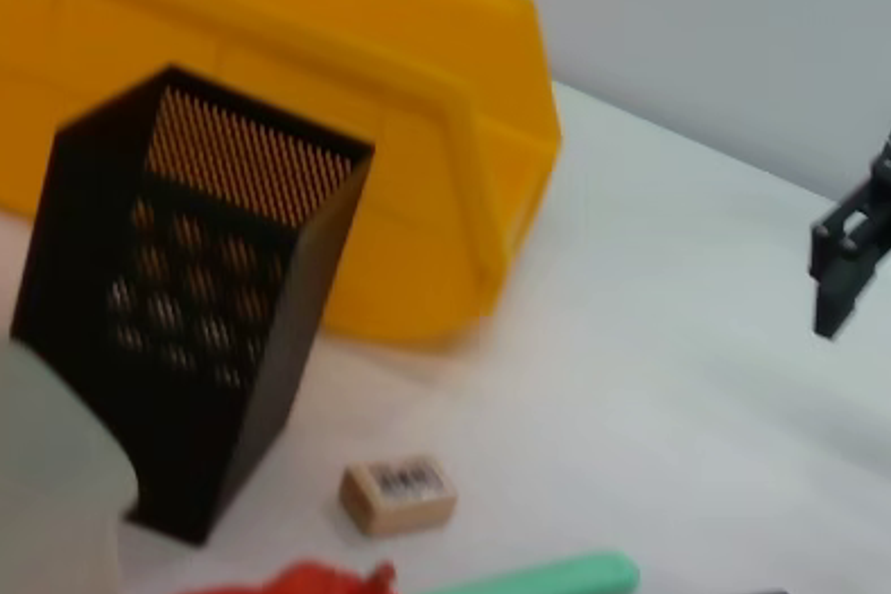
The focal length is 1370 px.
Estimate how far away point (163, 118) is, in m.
0.443
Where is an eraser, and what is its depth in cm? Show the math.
Location: (396, 493)
Edge pixels: (340, 503), (452, 490)
Size in pixels = sqrt((452 - 340)^2 + (503 - 490)^2) = 113 px
Actual size ≈ 3.6 cm
Depth = focal length * actual size / size in pixels = 1370 * 3.6 / 113 = 43.6 cm
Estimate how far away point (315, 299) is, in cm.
43.1
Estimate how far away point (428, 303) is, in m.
0.522
